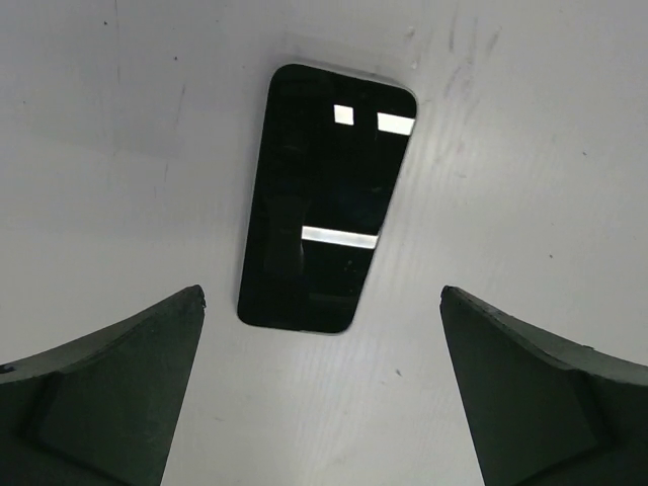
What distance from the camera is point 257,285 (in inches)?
8.88

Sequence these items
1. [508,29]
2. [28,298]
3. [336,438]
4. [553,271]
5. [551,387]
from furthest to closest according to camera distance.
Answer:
[336,438] → [553,271] → [28,298] → [508,29] → [551,387]

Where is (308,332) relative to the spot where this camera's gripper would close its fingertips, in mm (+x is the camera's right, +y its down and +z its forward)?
(-10, 35, 99)

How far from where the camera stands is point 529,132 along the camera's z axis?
8.13 inches

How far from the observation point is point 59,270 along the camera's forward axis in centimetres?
21.8

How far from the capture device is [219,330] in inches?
9.68

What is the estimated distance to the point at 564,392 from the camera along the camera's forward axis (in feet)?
0.236

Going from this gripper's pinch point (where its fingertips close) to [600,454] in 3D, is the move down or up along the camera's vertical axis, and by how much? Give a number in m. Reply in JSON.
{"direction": "down", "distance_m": 0.016}

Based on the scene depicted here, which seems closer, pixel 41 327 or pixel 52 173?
pixel 52 173

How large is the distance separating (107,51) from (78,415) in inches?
6.32

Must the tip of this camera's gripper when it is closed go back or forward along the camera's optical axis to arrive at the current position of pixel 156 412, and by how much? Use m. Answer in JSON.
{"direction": "back", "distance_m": 0.041}

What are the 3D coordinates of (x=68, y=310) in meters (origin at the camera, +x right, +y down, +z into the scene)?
(-0.151, 0.036, 0.230)

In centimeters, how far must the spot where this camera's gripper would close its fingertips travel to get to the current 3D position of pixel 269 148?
8.1

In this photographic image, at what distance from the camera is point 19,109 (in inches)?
7.09

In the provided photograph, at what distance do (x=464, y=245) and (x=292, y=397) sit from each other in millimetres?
156

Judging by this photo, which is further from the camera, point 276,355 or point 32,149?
point 276,355

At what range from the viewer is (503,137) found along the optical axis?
207mm

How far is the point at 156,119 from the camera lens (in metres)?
0.186

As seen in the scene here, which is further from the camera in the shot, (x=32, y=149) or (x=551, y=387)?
(x=32, y=149)

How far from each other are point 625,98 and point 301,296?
0.660ft

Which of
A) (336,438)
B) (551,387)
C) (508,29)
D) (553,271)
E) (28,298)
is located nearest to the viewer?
(551,387)

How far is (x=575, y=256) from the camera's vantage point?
0.246m

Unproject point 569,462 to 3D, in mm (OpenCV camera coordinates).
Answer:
(45, 39, 72)

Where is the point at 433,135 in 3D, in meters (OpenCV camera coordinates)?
(0.055, -0.058, 0.202)

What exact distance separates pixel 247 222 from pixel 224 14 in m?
0.097

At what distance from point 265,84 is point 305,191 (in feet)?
0.176

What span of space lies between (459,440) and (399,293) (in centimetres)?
16.0
